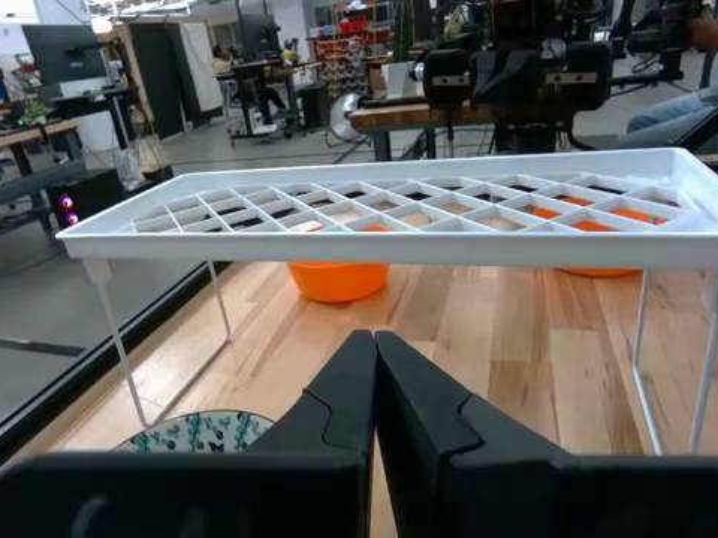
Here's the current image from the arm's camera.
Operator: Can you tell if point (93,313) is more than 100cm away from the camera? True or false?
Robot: true
